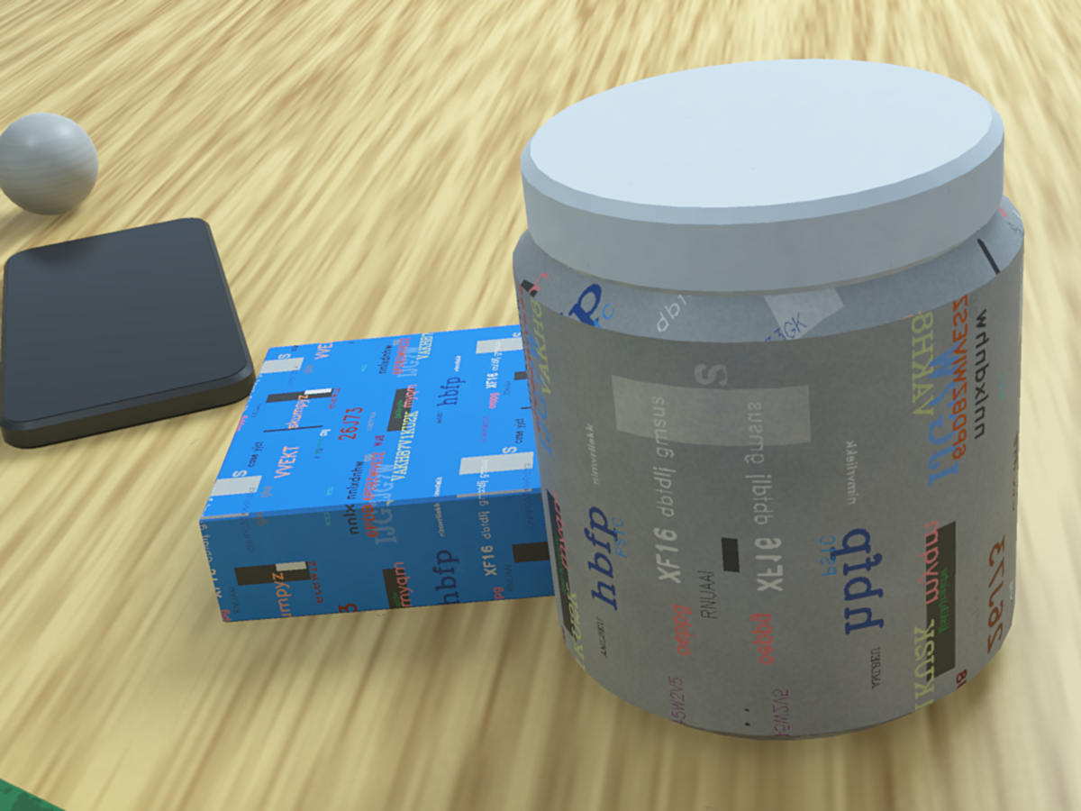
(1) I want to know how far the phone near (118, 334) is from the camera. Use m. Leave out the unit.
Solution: 0.471
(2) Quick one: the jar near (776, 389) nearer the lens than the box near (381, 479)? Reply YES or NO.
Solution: YES
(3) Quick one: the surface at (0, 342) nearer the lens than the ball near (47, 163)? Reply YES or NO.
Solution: YES
